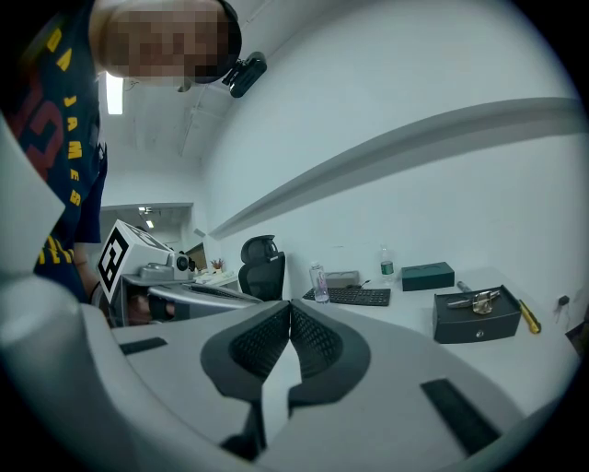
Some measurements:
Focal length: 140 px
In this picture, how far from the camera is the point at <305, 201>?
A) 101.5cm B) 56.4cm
A)
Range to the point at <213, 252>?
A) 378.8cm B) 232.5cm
B)
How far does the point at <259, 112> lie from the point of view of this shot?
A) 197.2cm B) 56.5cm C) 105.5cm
C)
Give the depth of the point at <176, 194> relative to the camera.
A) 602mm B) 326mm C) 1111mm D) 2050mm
D)
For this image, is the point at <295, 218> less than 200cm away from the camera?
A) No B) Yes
B)
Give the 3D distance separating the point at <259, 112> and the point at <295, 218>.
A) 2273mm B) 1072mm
B)
